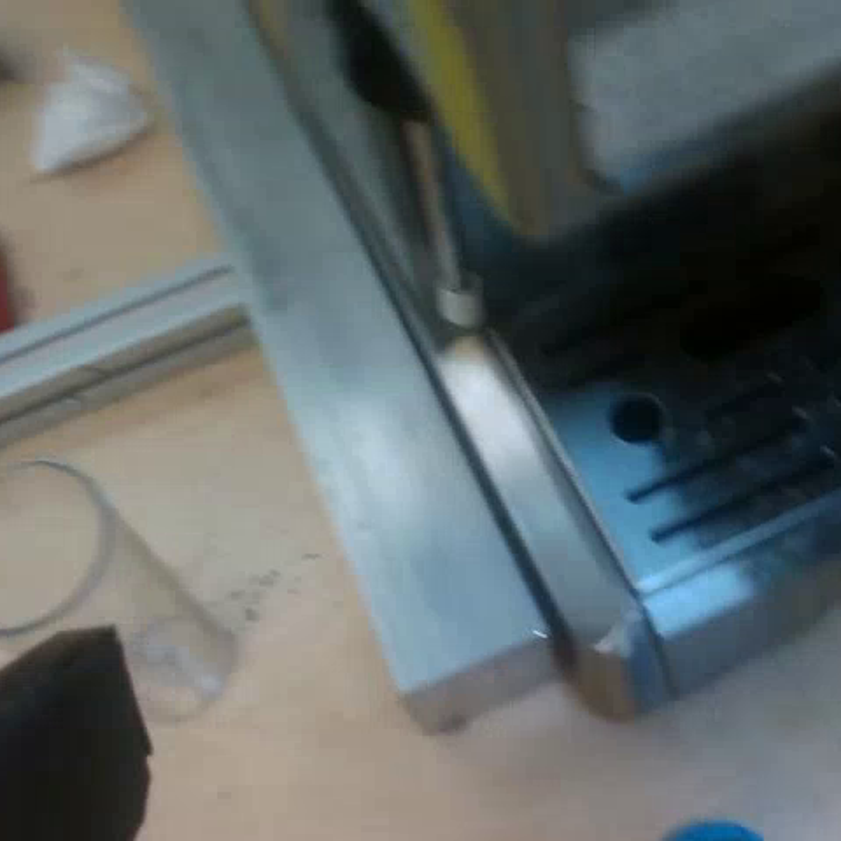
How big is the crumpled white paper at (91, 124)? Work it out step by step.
True span ≈ 5.4 cm
Endpoints: (77, 168), (112, 64)
Span in pixels = √((112 − 77)² + (168 − 64)²) = 110 px
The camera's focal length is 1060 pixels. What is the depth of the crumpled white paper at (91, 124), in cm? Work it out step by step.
Distance = focal length × true span ÷ span in pixels = 1060 × 5.4 ÷ 110 = 52.0 cm
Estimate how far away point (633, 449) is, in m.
0.35
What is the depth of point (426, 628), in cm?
33.5
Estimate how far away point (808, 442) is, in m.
0.35
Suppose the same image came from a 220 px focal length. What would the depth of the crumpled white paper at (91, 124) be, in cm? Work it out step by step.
Distance = focal length × true span ÷ span in pixels = 220 × 5.4 ÷ 110 = 10.8 cm
